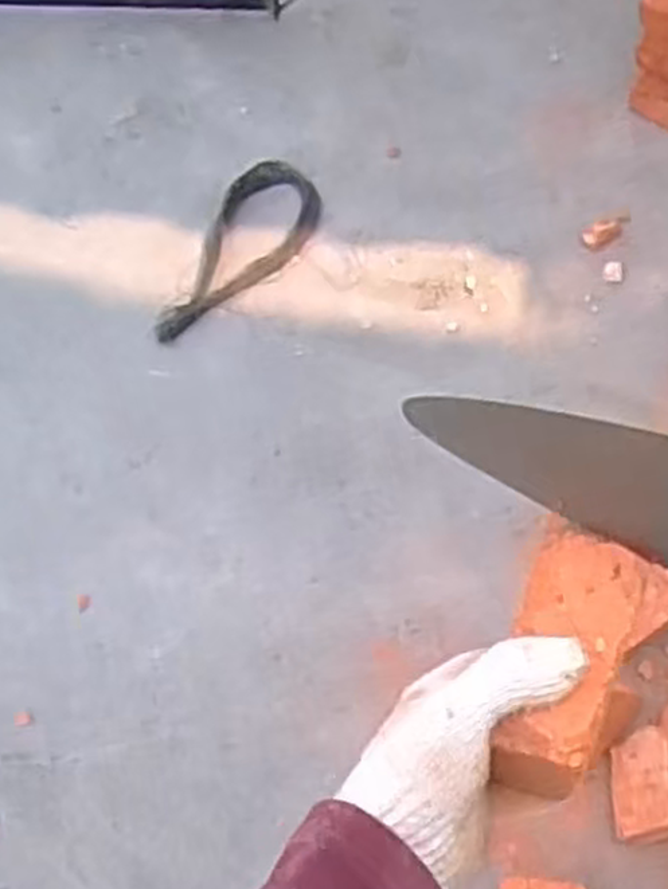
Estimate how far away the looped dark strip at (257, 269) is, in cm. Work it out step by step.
Edge pixels: (270, 160), (172, 341)
Actual size ≈ 34.3 cm
Size in pixels = √((270 − 172)² + (341 − 160)²) = 206 px
Focal length ≈ 1030 px
Distance from the camera = focal length × actual size / size in pixels = 1030 × 34.3 / 206 = 171.5 cm
